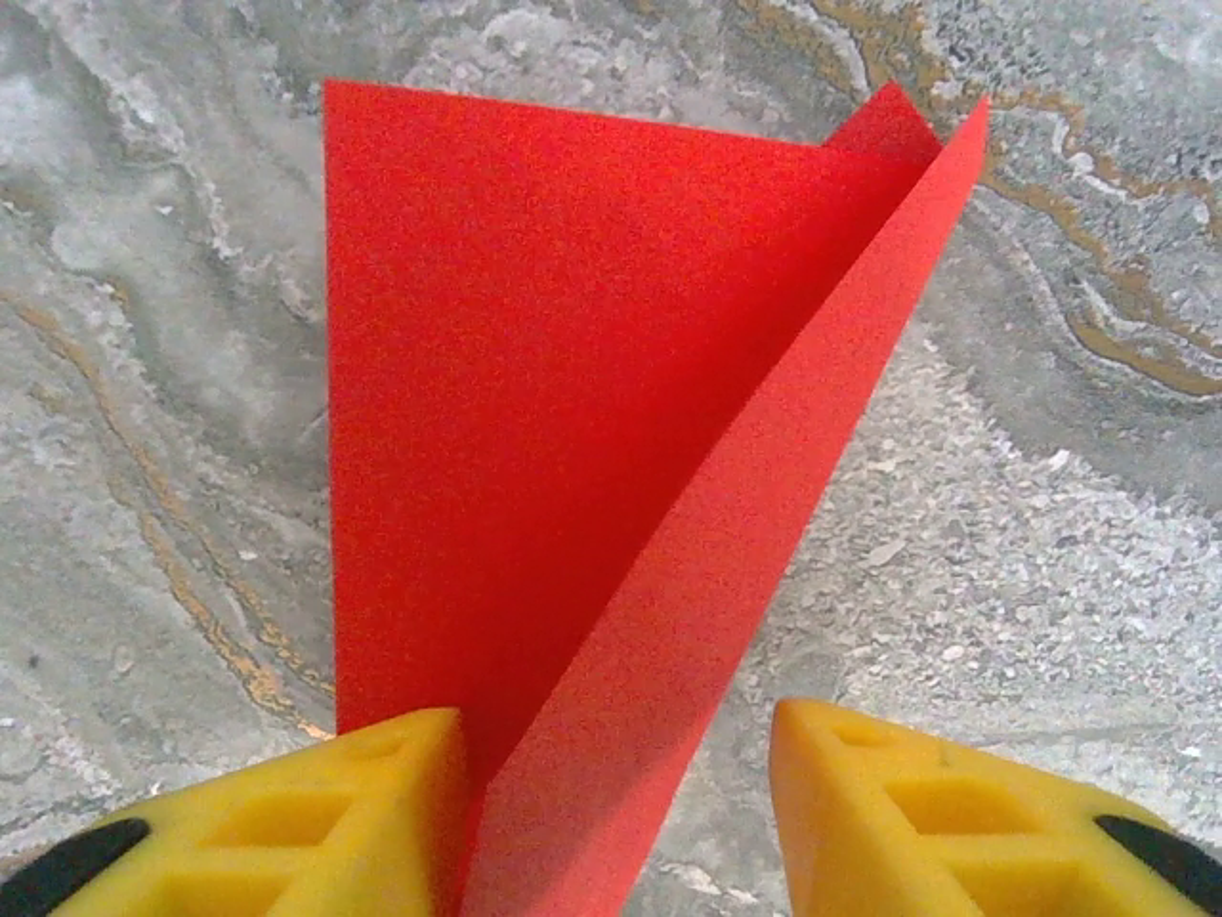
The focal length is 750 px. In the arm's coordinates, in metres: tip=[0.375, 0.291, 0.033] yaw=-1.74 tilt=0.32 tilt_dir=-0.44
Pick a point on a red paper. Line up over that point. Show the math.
Red paper: at (613, 329)
Where the gripper would land: (619, 730)
Offset right in the image ≈ 0.000 m
Offset up in the image ≈ 0.052 m
Image right, in the arm's axes = (cos(yaw), sin(yaw)) = (cos(-1.74), sin(-1.74)) = (-0.168, -0.986)
Image up, in the arm's axes = (-sin(yaw), cos(yaw)) = (0.986, -0.168)
Move = offset right × image right + offset up × image up = 0.000 × (-0.168, -0.986) + 0.052 × (0.986, -0.168) = (0.051, -0.009) m
New position = tip + move = (0.375, 0.291) + (0.051, -0.009) = (0.426, 0.282) m
Distance to move = √(0.051² + (-0.009)²) = 0.052 m
Lined up before the move (within 0.02 m)? 0.052 ≥ 0.02, so no
